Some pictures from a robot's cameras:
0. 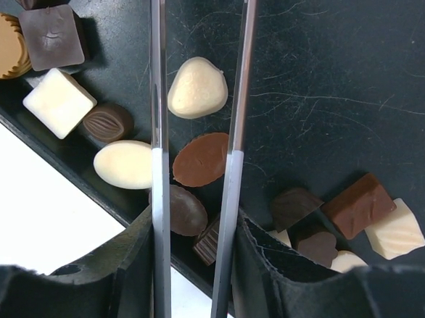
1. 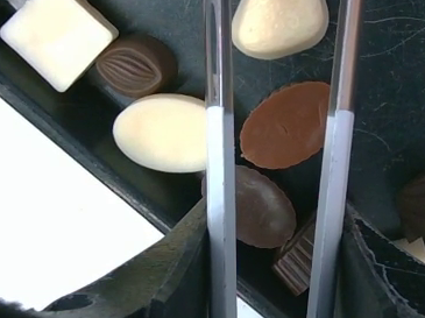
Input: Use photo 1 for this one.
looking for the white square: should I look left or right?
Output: Left.
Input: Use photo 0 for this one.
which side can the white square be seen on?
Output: Left.
